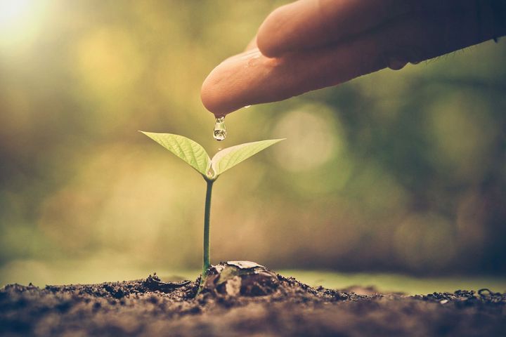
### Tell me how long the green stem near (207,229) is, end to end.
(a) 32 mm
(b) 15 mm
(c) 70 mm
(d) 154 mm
a

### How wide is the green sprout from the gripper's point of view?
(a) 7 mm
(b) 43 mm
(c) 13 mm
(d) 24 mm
b

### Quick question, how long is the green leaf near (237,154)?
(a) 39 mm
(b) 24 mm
b

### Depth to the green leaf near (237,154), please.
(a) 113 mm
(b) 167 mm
b

